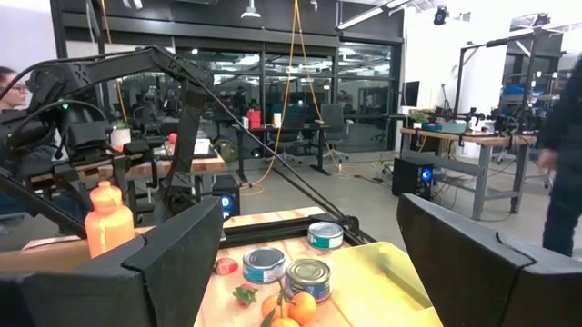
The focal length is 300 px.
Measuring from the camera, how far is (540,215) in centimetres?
313.6

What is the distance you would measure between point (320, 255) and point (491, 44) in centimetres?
399.0

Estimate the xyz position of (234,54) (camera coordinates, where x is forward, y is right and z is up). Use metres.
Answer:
(4.731, -0.894, 1.711)

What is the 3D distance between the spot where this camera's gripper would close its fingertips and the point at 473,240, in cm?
5.1

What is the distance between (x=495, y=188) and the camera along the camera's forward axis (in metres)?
3.450

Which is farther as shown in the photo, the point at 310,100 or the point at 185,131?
the point at 310,100

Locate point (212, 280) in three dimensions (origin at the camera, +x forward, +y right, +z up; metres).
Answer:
(0.563, -0.148, -0.225)

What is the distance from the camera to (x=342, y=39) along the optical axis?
5.259m

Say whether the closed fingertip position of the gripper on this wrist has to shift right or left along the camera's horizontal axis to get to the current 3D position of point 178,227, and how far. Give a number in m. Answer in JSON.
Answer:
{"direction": "left", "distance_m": 0.040}

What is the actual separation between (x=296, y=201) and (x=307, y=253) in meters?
2.978

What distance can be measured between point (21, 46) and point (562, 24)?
275.13 inches

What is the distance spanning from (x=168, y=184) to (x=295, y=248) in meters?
0.314

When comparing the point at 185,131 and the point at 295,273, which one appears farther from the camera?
the point at 185,131

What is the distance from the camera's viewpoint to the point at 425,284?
9.2 centimetres

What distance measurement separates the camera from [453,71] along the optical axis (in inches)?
206.96

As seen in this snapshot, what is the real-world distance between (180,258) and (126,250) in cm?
1.3

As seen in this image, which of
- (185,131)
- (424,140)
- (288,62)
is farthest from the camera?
(288,62)

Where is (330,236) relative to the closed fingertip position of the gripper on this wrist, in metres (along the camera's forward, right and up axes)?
(0.572, 0.082, -0.153)

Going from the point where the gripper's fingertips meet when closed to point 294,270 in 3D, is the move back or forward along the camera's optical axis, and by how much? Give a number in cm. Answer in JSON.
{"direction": "forward", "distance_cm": 41.7}

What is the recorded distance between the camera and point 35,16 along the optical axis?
244.8cm

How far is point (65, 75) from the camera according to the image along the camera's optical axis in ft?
1.636

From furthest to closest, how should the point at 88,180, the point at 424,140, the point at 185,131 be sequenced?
1. the point at 424,140
2. the point at 185,131
3. the point at 88,180

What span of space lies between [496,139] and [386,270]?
293.1cm

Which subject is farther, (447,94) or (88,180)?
(447,94)

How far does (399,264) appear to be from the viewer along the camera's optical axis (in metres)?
0.540

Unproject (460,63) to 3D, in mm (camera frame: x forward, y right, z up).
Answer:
(3649, 2115, 1227)

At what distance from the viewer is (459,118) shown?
135.60 inches
